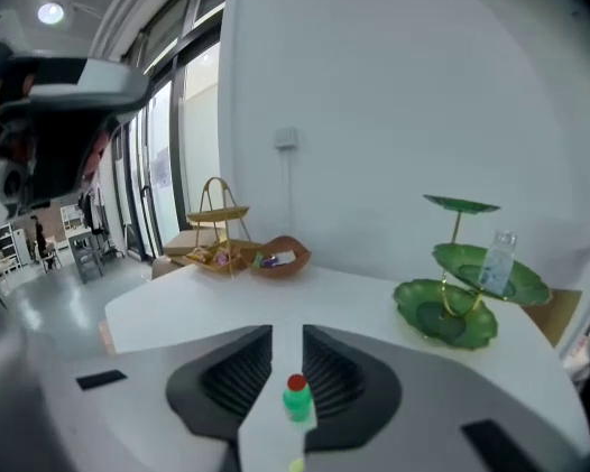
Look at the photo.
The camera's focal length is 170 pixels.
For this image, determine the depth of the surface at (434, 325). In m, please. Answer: 0.278
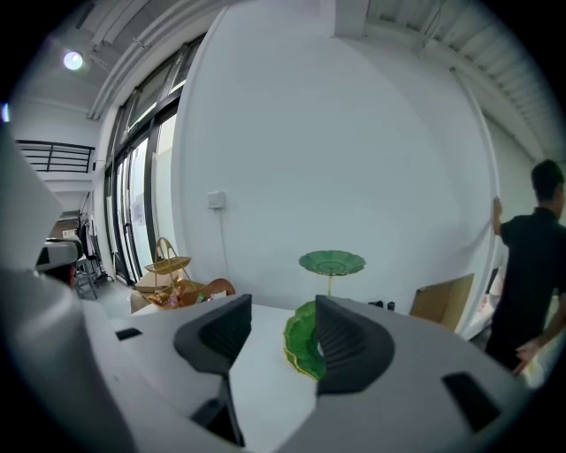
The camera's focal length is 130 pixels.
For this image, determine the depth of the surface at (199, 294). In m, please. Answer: 0.551
